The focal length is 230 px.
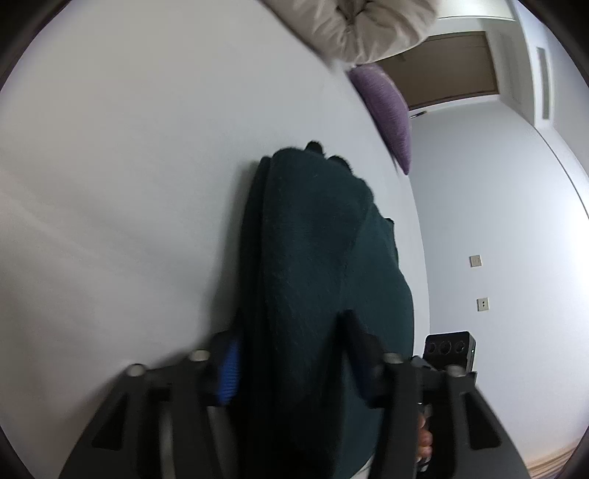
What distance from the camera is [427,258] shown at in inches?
58.87

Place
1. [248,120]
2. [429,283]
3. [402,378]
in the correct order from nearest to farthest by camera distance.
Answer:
1. [402,378]
2. [248,120]
3. [429,283]

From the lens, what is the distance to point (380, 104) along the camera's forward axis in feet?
1.866

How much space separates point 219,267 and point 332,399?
0.288 ft

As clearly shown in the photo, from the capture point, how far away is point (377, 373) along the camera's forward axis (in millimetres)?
68

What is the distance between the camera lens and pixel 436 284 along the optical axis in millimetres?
1379

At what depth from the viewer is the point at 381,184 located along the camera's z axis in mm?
453

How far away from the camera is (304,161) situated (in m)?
0.129

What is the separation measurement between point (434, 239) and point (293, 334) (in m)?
1.782

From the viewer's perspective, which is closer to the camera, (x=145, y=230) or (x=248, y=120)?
(x=145, y=230)

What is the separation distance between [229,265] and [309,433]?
0.308ft

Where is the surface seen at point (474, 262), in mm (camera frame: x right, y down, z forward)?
(1294, 59, 1245)

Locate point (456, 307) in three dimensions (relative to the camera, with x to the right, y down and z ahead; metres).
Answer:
(1.110, 0.366, 1.228)

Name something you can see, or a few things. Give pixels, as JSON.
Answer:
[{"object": "folded quilt", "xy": [368, 29]}]

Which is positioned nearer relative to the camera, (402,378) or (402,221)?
(402,378)

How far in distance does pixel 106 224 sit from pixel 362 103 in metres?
0.706

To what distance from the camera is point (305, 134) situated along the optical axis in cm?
20.5

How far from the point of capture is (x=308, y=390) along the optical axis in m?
0.091
